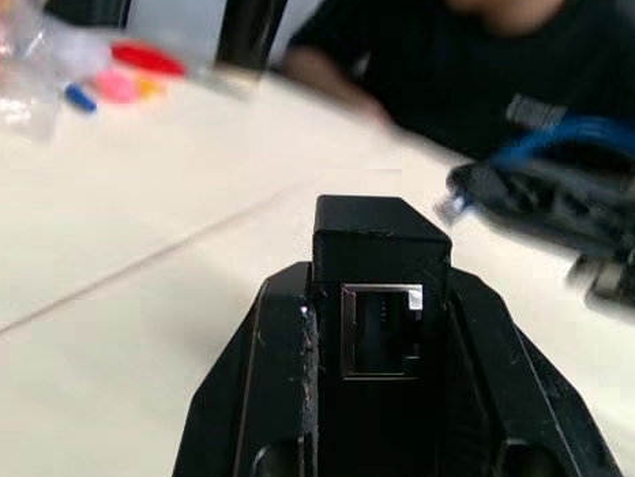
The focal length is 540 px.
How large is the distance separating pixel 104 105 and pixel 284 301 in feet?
1.452

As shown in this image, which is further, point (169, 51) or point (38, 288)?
point (169, 51)

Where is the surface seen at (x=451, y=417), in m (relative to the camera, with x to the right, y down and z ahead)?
(0.018, 0.025, 0.073)

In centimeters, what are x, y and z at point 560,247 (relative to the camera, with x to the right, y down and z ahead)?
(9.0, 0.3, 19.9)

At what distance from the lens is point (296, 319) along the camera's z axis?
0.243 feet

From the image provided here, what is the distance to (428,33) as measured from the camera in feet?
2.680

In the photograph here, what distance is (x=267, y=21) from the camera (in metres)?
0.656

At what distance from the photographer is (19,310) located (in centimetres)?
22.3

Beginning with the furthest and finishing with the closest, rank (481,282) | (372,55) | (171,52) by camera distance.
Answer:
(372,55) > (171,52) > (481,282)

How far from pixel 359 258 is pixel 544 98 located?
0.824 meters

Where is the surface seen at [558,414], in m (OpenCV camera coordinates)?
(0.028, 0.021, 0.063)

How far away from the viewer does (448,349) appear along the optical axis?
0.077m

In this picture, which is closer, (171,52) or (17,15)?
(17,15)

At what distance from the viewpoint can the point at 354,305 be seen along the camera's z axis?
0.078m

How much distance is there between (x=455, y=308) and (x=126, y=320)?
0.632 feet

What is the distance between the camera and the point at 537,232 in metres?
0.191

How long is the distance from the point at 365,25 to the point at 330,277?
86.5 cm

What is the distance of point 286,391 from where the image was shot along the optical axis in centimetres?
6.2

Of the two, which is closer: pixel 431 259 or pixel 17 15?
pixel 431 259

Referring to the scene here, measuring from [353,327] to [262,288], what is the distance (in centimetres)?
1.6

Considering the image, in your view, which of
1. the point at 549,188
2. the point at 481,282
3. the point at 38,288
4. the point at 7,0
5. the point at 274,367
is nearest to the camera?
the point at 274,367

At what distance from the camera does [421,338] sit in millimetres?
78

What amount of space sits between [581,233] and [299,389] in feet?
0.539
